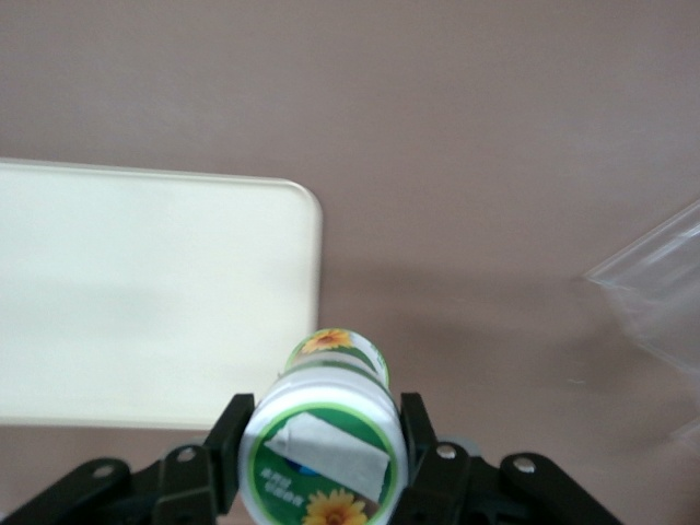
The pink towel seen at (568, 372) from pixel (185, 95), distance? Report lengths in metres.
pink towel not found
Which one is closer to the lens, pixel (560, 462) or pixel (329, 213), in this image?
pixel (329, 213)
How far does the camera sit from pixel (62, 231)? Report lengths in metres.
0.416
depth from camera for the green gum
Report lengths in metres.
0.124
